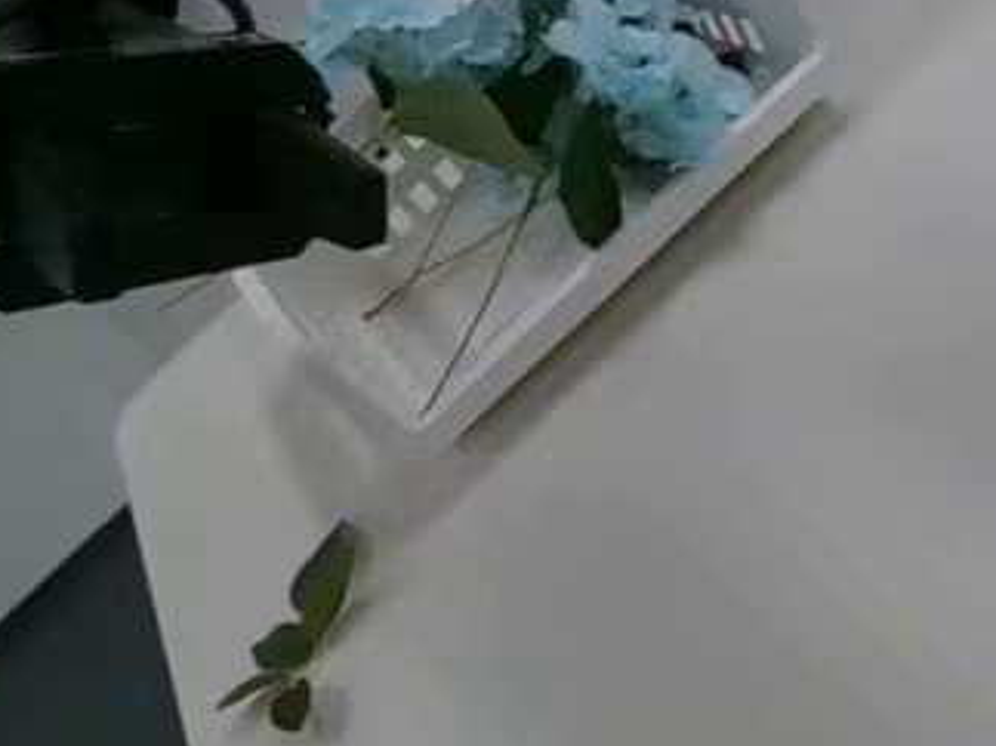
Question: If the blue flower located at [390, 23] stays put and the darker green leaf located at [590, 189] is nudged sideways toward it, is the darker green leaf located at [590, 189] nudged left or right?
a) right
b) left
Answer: b

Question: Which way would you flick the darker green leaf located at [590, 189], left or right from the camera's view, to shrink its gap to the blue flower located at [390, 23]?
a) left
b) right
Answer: a

